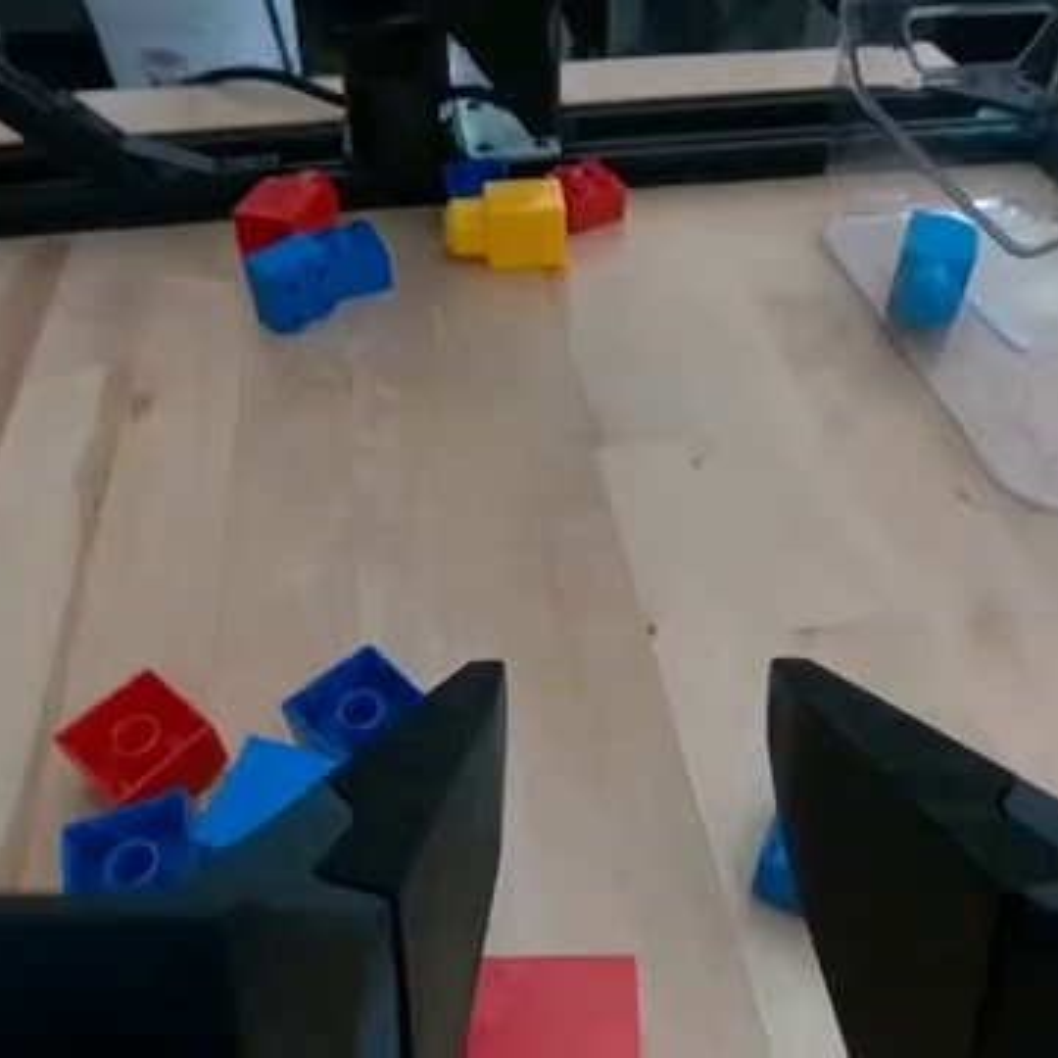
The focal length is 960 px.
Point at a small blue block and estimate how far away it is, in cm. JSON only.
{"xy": [124, 850], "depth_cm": 23.8}
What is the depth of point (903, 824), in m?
0.072
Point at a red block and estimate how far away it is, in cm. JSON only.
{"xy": [139, 745], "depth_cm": 26.8}
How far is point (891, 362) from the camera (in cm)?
41.8
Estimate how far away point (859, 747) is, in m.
0.081
